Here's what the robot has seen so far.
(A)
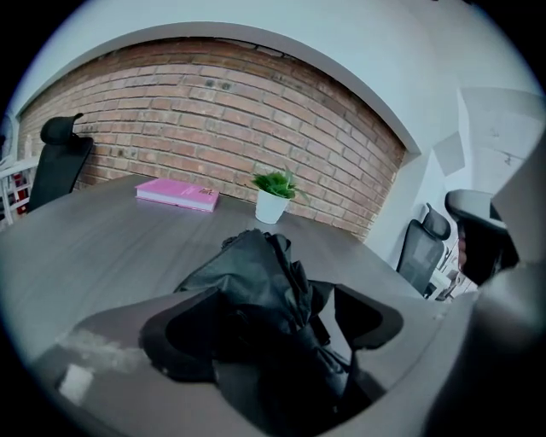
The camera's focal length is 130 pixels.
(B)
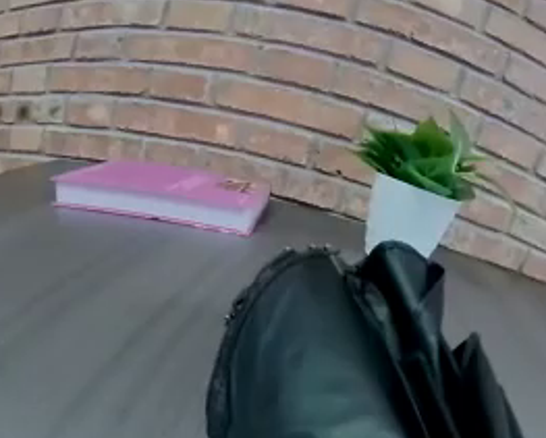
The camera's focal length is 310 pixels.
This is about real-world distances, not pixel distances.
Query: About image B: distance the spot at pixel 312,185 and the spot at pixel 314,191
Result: 11 millimetres
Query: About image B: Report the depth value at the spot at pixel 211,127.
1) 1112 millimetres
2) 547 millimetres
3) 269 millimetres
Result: 2)
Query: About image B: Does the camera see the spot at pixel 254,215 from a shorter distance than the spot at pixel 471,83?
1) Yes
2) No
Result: 1)
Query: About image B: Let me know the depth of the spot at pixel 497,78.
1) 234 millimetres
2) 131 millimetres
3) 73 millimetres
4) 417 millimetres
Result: 4)
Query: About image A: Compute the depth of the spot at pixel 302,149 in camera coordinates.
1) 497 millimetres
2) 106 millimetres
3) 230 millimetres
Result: 1)
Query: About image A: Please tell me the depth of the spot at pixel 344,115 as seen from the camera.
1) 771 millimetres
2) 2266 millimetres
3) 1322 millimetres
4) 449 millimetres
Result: 4)
